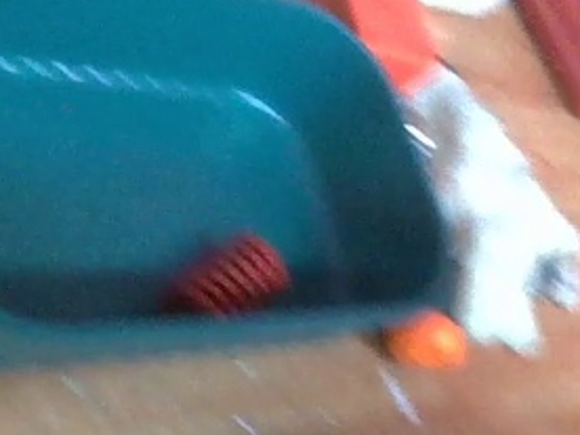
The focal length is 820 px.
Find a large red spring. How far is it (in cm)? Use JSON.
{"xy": [240, 276], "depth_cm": 33.8}
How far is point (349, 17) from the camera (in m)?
0.43
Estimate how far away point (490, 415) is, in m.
0.43
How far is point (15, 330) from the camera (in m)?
0.23
